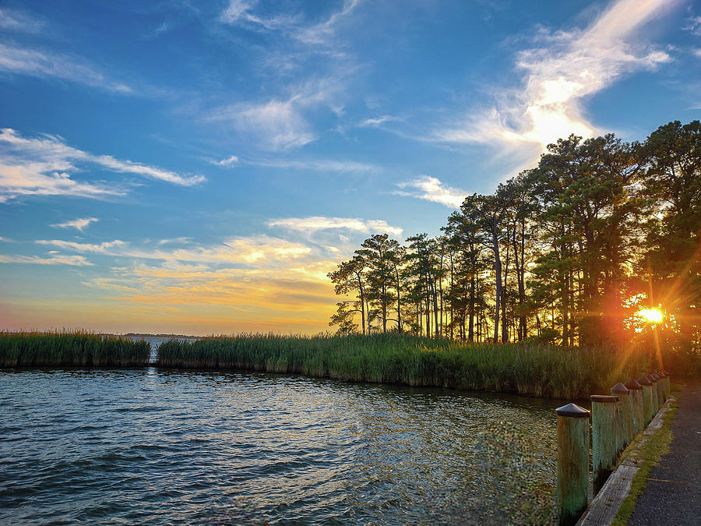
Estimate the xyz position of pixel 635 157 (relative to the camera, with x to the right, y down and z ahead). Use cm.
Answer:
(2002, -737, 2747)

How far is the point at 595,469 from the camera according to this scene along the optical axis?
5344mm

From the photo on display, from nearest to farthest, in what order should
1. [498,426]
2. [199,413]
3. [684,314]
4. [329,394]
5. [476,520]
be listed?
1. [476,520]
2. [498,426]
3. [199,413]
4. [329,394]
5. [684,314]

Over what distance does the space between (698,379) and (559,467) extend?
68.3 feet

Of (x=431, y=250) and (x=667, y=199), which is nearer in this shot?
(x=667, y=199)

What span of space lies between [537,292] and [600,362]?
10.9 meters

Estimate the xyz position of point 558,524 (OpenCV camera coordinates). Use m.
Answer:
(2.41, 3.02, 4.53)

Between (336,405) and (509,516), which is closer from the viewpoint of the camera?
(509,516)

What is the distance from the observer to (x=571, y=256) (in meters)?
28.7

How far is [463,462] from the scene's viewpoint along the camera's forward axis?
8.18 metres

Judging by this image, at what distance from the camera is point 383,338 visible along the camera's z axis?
99.3 ft

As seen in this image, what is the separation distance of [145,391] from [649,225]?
2871 centimetres

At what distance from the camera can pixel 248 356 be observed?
28.4 metres

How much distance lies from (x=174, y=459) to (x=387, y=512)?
201 inches

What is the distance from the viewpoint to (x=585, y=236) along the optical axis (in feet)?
88.4

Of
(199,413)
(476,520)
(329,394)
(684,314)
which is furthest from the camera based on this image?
(684,314)

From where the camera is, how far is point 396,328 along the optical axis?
152 feet

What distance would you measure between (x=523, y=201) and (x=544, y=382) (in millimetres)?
22921

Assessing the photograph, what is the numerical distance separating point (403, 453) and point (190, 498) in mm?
4601

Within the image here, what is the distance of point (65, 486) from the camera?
6906 mm

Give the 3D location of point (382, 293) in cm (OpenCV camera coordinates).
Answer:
(397, 382, 4928)

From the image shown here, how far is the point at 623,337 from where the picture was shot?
2250 centimetres
